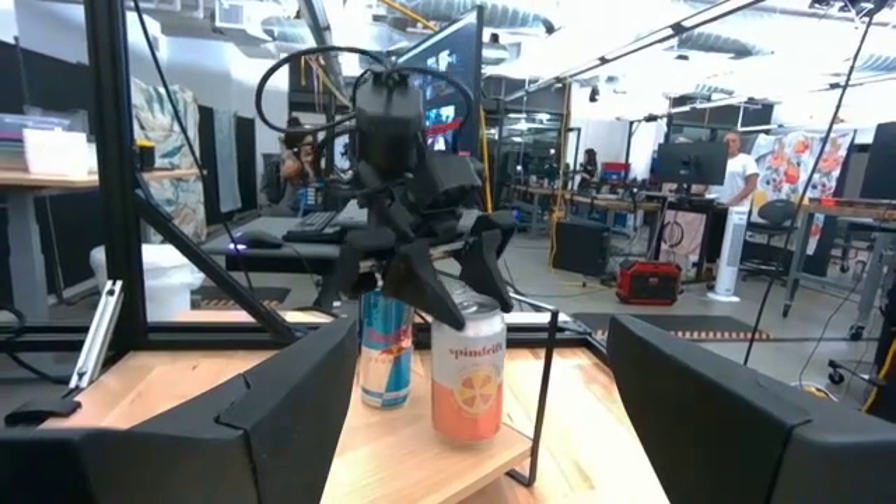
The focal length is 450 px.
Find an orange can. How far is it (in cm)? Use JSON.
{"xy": [468, 350], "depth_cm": 38.1}
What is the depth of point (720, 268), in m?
4.384
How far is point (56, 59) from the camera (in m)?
2.729
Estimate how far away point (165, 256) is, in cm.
234.5
